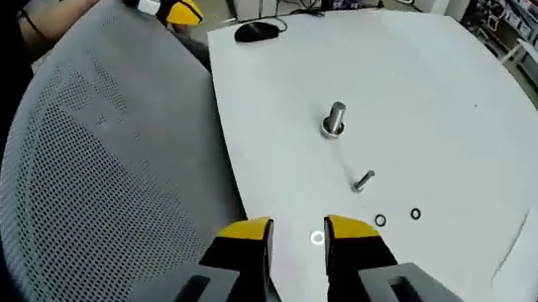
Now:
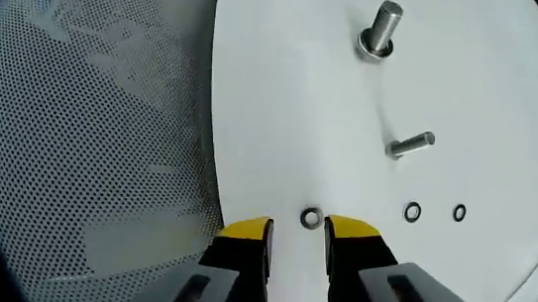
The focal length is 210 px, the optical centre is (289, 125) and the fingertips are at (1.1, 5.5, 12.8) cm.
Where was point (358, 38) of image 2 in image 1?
[320, 124]
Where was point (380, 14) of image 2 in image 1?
[333, 110]
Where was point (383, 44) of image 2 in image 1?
[338, 126]
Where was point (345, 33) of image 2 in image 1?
[309, 119]
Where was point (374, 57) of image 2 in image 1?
[332, 136]
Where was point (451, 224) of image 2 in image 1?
[413, 222]
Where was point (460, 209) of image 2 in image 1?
[415, 211]
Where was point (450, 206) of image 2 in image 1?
[408, 211]
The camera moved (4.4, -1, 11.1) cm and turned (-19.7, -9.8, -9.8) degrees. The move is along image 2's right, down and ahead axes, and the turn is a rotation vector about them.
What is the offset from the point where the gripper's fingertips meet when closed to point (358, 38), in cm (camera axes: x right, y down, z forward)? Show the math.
Same point in image 1: (320, 124)
Lens distortion: too large to triangulate
Depth by eye ≈ 18.2 cm
Right of the camera ≈ 6.6 cm
Down from the camera ≈ -8.5 cm
Offset = (right, down, depth) − fingertips = (6.6, -8.5, 18.2) − (1.1, 5.5, 12.8) = (5.5, -14.0, 5.4) cm
Between the fingers? no
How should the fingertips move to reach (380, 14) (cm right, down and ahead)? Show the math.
Same point in image 1: (333, 110)
Lens distortion: too large to triangulate
Depth by eye ≈ 13.7 cm
Right of the camera ≈ 7.2 cm
Down from the camera ≈ -8.8 cm
Offset = (right, down, depth) − fingertips = (7.2, -8.8, 13.7) − (1.1, 5.5, 12.8) = (6.1, -14.3, 0.9) cm
Between the fingers? no
